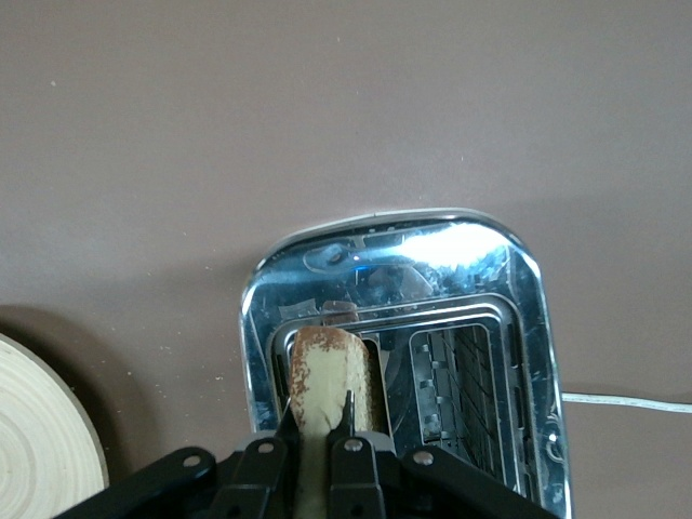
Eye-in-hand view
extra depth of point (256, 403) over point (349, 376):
62 mm
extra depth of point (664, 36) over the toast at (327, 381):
215 mm
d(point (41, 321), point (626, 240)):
544 mm
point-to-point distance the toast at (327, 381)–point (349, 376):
11 mm
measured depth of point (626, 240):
367 mm
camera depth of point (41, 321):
394 mm
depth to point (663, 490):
383 mm
